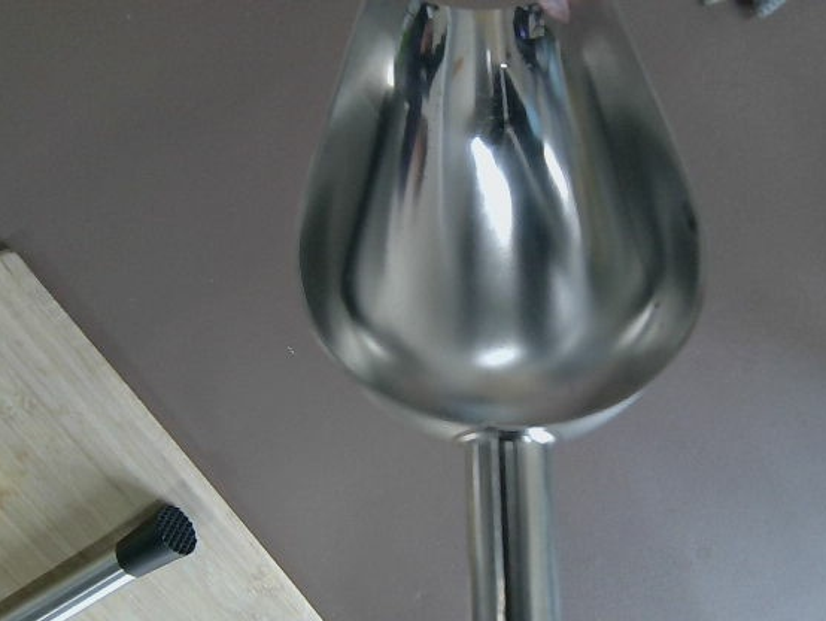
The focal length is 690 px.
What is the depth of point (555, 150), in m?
0.122
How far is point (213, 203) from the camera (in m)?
0.376
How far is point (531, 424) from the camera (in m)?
0.117
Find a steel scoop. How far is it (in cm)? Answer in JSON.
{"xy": [500, 260], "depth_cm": 11.8}
